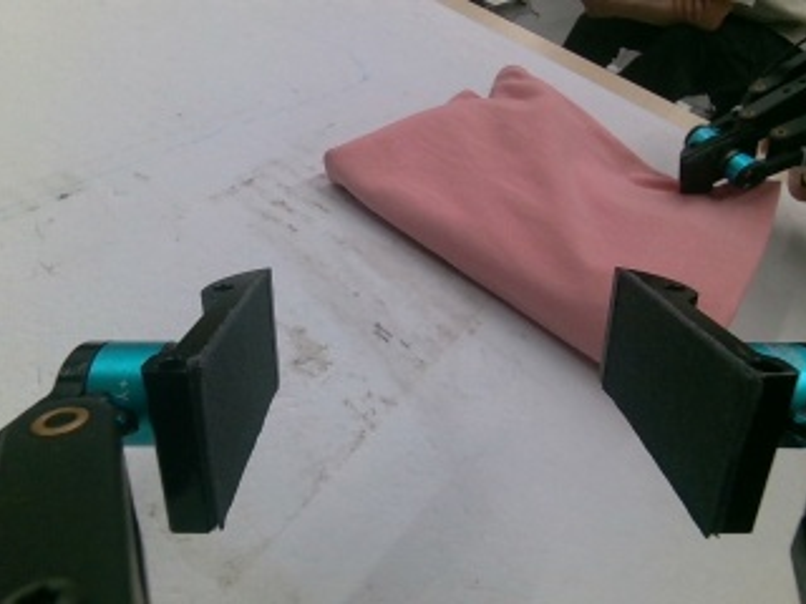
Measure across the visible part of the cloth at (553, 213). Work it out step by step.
Physical span ≈ 19.0 cm
Opposite edges: (371, 132), (744, 298)
Apparent span = sqrt((744 - 371)^2 + (298 - 132)^2) = 408 px
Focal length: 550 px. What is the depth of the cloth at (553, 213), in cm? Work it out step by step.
Distance = focal length * physical span / apparent span = 550 * 19.0 / 408 = 25.6 cm
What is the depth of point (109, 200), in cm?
22.3
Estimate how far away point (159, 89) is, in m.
0.30
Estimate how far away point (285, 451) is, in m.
0.17
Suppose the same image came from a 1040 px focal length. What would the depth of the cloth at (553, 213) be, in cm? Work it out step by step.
Distance = focal length * physical span / apparent span = 1040 * 19.0 / 408 = 48.4 cm
